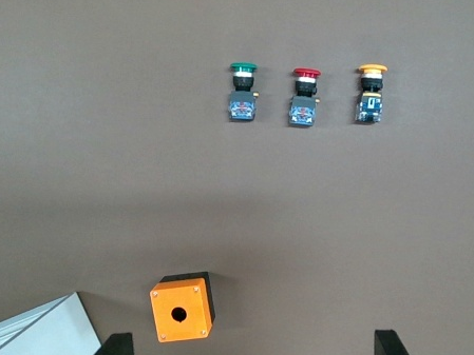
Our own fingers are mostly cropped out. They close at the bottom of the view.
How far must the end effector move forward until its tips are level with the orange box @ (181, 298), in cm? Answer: 39.8 centimetres
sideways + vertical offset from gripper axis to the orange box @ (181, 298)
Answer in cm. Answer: Left: 12.6 centimetres, then down: 14.0 centimetres
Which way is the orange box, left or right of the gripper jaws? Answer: Left
